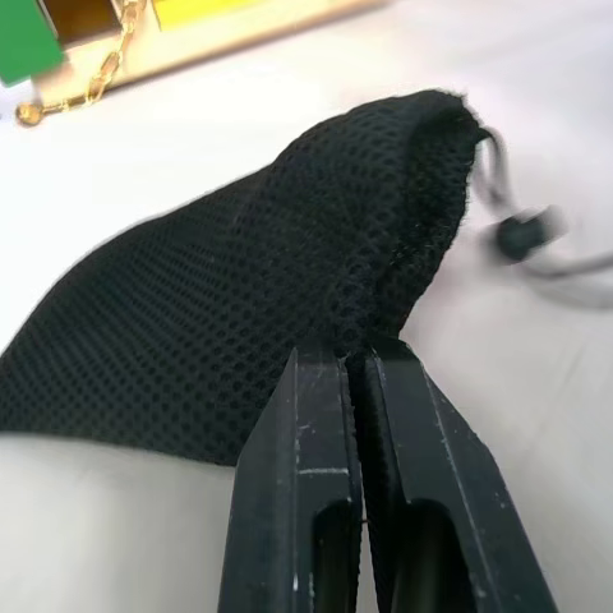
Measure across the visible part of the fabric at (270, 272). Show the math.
True span ≈ 13.4 cm
Edge pixels: (63, 436), (470, 115)
Span in pixels = sqrt((470 - 63)^2 + (436 - 115)^2) = 518 px
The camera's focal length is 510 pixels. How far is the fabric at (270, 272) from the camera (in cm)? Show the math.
Depth = focal length * true span / span in pixels = 510 * 13.4 / 518 = 13.2 cm
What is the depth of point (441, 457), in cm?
6.4
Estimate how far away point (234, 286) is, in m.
0.132
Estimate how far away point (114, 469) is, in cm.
13.4
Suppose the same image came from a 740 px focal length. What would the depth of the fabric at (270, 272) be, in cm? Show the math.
Depth = focal length * true span / span in pixels = 740 * 13.4 / 518 = 19.1 cm
